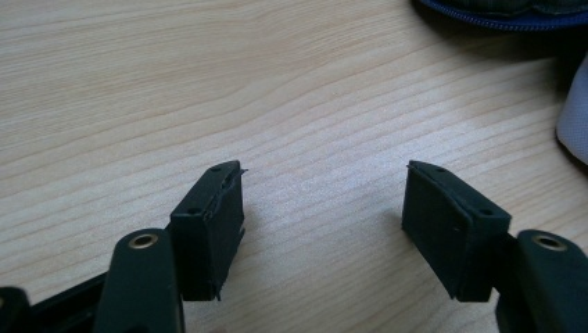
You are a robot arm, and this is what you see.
Question: The surface at (587, 172) is how far from the camera in meters? No need to be exact. Format: JSON
Answer: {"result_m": 0.12}

Question: The surface at (219, 255) is how far from the camera in meters? No need to be exact. Format: JSON
Answer: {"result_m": 0.07}

Question: The surface at (228, 183) is how far from the camera in meters? No need to be exact. Format: JSON
Answer: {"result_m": 0.08}

Question: The surface at (111, 231) is how far from the camera in meters? No need to be exact. Format: JSON
Answer: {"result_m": 0.11}

